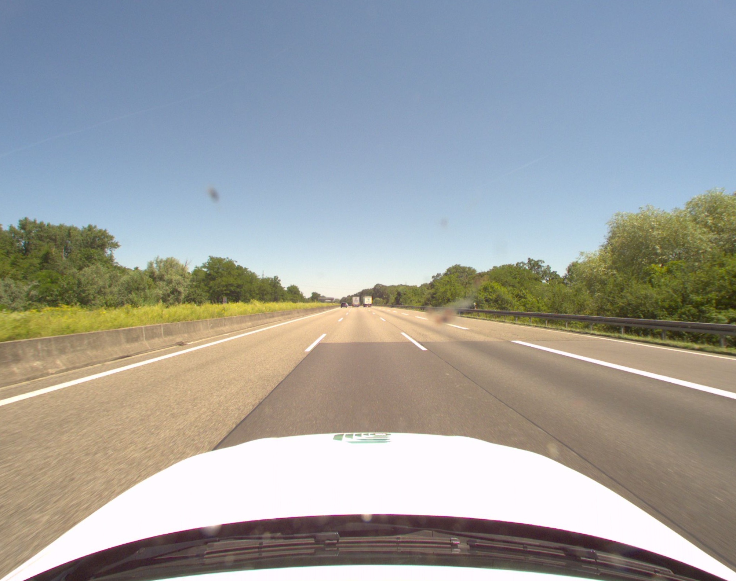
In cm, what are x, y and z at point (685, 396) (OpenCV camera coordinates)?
(490, 163, 565)

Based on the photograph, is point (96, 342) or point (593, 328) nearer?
point (96, 342)

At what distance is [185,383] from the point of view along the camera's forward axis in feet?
21.6

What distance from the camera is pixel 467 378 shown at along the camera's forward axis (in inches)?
274

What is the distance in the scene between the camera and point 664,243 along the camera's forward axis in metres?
23.1

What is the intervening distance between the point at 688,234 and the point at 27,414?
1190 inches

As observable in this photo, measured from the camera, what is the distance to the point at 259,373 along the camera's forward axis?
7.55 metres

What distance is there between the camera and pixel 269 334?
55.8ft

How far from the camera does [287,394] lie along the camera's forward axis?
5789mm

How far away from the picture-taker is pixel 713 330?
1086cm

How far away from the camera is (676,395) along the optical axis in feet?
18.7

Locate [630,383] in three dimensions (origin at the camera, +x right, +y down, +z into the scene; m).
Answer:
(4.72, 1.67, 6.58)

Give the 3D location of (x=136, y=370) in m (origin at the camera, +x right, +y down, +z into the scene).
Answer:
(-5.36, 1.83, 7.96)

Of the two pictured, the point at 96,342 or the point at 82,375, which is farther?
the point at 96,342

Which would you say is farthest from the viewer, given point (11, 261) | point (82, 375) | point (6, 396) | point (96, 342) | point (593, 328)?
point (11, 261)

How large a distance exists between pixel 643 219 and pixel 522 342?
1793 centimetres

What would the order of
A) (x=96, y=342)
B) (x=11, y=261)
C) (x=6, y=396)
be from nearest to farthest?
(x=6, y=396), (x=96, y=342), (x=11, y=261)

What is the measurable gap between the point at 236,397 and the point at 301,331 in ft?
42.7

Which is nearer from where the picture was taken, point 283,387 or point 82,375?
point 283,387

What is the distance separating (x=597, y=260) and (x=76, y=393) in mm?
29998

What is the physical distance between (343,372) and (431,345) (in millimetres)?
5505

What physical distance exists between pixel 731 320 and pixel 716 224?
15.8 m

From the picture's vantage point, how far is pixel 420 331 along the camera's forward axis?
17.9 metres
